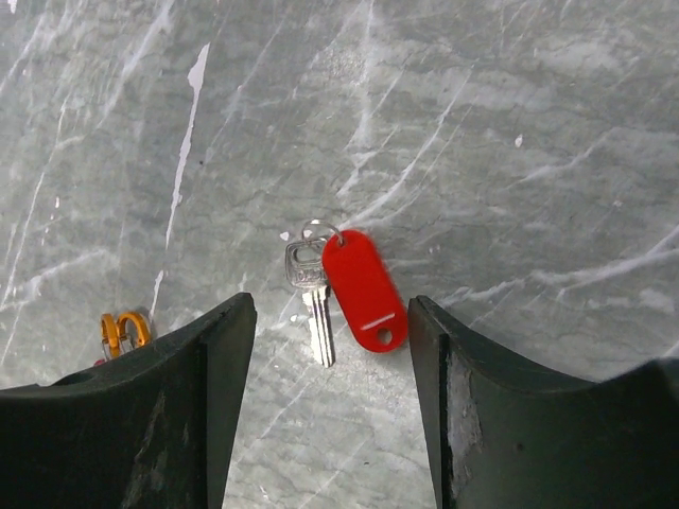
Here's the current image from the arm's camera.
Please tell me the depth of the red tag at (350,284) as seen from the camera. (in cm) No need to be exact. 15 cm
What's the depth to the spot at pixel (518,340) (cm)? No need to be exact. 14 cm
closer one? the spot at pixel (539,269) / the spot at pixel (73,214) the spot at pixel (539,269)
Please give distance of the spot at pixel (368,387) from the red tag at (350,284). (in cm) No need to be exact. 4 cm
